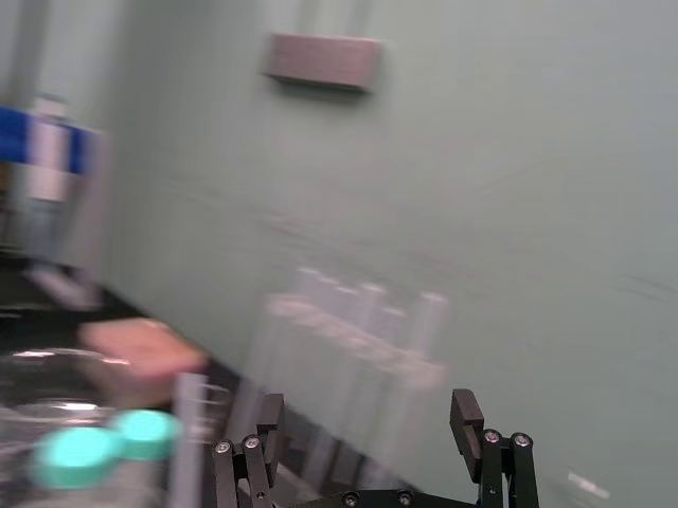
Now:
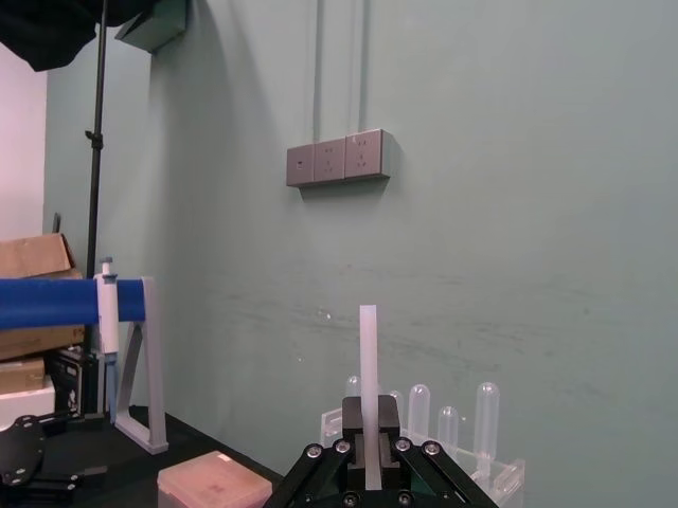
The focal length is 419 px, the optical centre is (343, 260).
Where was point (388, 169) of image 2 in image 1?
[371, 85]
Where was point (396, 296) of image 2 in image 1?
[349, 214]
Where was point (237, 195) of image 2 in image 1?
[205, 69]
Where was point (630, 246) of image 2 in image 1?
[570, 216]
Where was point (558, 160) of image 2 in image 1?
[535, 120]
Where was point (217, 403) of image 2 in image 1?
[144, 280]
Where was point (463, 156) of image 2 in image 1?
[449, 91]
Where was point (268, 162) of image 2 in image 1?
[247, 42]
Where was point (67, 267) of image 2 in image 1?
out of view
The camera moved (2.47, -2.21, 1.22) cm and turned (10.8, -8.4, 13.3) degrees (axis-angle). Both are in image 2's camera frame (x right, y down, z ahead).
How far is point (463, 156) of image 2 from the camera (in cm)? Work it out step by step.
In image 1: (449, 91)
Lens distortion: small
Without the rotation = (449, 91) rotated by (-10.8, 8.4, -13.3) degrees = (475, 146)
Parallax in x = 475 - 463 = 12 px
Pixels from centre = 475 - 343 = 132 px
Depth = (focal length × move right - pixels from centre × move ahead) / parallax = (419 × 2.47 - 132 × 1.22) / 12 = (1034.93 - 161.04) / 12 = 873.89 / 12 = 72.8 cm
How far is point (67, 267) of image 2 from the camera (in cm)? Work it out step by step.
In image 1: out of view, so can't triangulate
Estimated depth ≈ 167.1 cm
